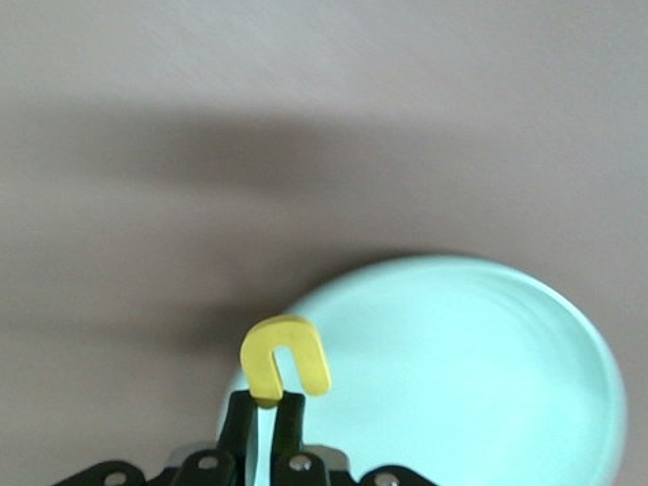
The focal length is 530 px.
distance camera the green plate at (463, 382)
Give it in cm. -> 27.6 centimetres, roughly.
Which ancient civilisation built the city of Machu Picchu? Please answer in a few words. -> The Inca civilisation.
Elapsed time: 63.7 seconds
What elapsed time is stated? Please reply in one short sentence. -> The stated elapsed time is 63.7 seconds.
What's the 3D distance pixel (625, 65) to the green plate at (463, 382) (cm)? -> Roughly 17.0 centimetres.
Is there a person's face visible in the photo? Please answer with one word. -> No
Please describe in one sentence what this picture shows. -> A black gripper holds a yellow, hook-shaped piece near a round, pale turquoise plate-like object on a plain greyish surface.
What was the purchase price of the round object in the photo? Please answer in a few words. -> The photo cannot tell.
